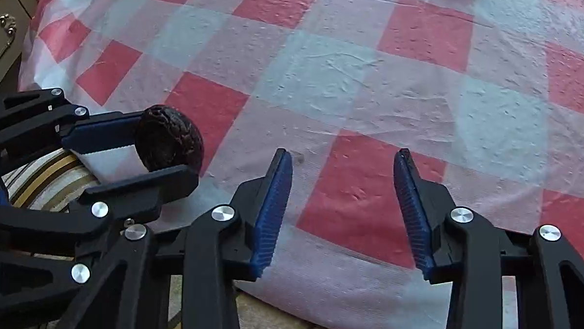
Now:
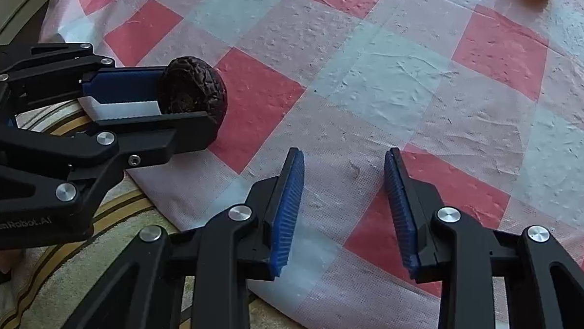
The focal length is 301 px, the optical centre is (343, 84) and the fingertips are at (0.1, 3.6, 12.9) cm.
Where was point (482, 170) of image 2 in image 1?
[415, 142]
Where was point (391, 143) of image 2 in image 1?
[327, 130]
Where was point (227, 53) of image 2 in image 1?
[182, 77]
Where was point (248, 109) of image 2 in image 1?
[203, 121]
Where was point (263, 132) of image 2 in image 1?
[217, 138]
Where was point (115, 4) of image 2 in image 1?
[82, 49]
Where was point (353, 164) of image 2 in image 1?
[296, 153]
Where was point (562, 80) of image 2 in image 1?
[491, 50]
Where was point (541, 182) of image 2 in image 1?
[478, 145]
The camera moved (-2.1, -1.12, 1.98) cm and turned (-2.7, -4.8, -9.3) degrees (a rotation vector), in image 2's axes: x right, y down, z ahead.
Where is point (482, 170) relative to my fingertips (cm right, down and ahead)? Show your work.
Match in image 1: (415, 142)
Lens distortion: too large to triangulate
Estimated depth: about 12.6 cm
Right of the camera: about 6.5 cm
Down from the camera: about 4.0 cm
From the fingertips = (right, down, depth) - fingertips = (6.5, 4.0, 12.6) - (0.1, 3.6, 12.9) = (6.4, 0.4, -0.3) cm
Between the fingers? no
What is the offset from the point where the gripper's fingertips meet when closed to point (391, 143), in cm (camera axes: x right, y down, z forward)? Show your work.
Match in image 1: (327, 130)
Lens distortion: small
With the camera's turn undone = (327, 130) rotated by (2.7, 4.8, 9.3) degrees = (346, 114)
Shift in x = 346 - 391 = -45 px
Pixels from centre = 346 - 343 = 3 px
Depth = (focal length * move right - pixels from centre * move ahead) / shift = (301 * (-2.1) - 3 * 1.98) / (-45) = (-632.1 - 5.94) / (-45) = -638.04 / (-45) = 14.2 cm
Right of the camera = (x - centre x) * depth / focal length = (391 - 343) * 14.2 / 301 = 2.3 cm
Down from the camera = (y - centre y) * depth / focal length = (143 - 84) * 14.2 / 301 = 2.8 cm
From the fingertips = (right, down, depth) - fingertips = (2.3, 2.8, 14.2) - (0.1, 3.6, 12.9) = (2.2, -0.8, 1.3) cm
Between the fingers? maybe
